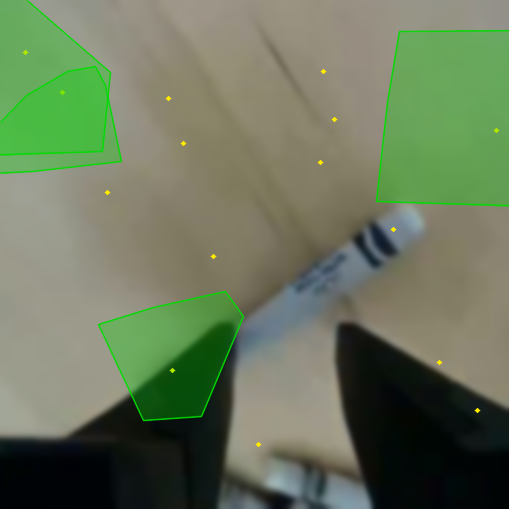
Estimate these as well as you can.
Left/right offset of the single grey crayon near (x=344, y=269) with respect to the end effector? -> 13 millimeters right.
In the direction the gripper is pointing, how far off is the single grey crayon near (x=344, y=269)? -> 5 millimeters.
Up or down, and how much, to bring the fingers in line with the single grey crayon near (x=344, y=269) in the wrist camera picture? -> 15 millimeters up.
